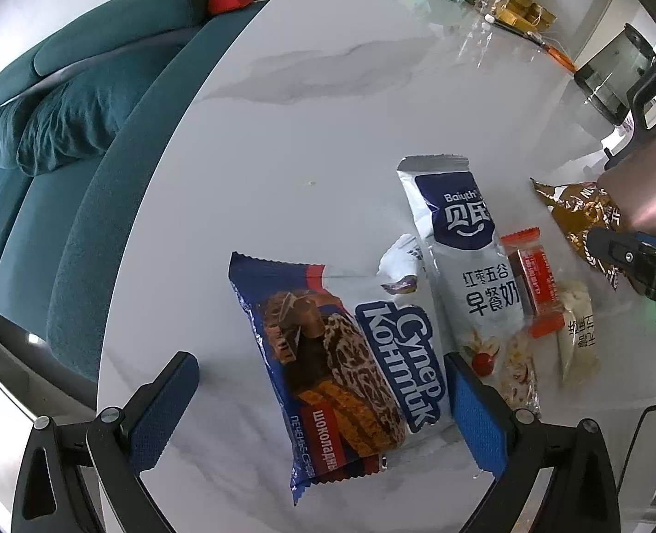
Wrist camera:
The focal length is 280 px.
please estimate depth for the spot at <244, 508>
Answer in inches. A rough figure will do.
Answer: 3 in
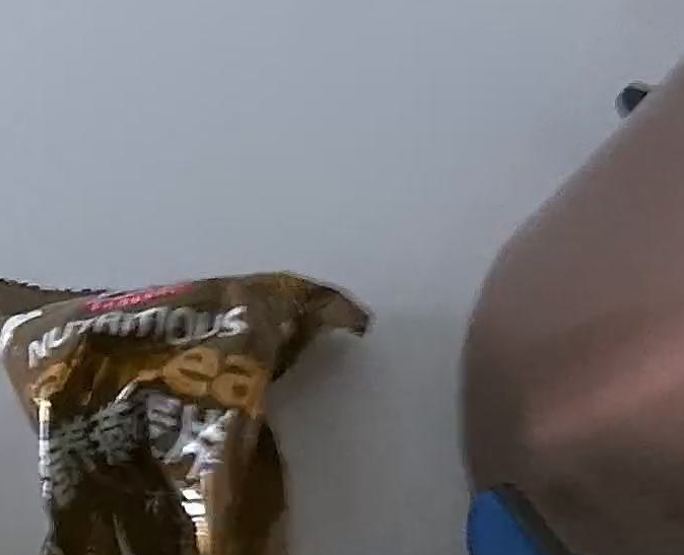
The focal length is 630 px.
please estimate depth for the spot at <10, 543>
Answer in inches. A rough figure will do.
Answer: 5 in
